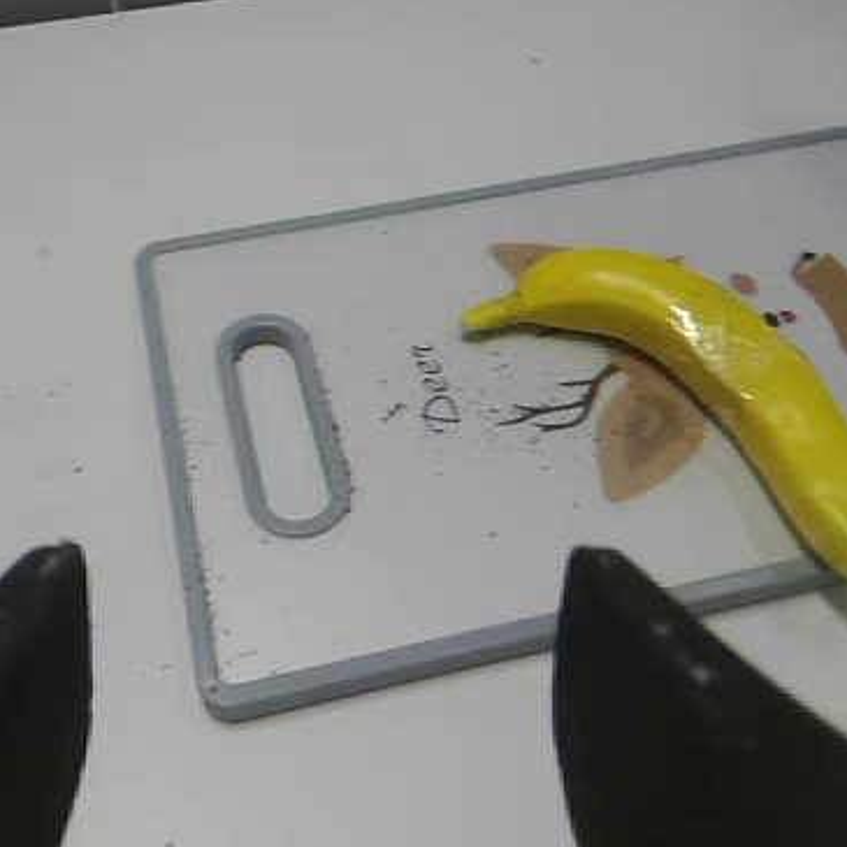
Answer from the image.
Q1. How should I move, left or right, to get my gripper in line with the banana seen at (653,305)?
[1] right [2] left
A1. [1] right

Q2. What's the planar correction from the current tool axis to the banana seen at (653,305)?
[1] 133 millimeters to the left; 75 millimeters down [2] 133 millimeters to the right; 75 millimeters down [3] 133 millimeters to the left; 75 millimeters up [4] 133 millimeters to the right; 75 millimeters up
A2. [2] 133 millimeters to the right; 75 millimeters down

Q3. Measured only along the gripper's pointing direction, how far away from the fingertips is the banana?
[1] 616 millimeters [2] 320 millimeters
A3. [2] 320 millimeters

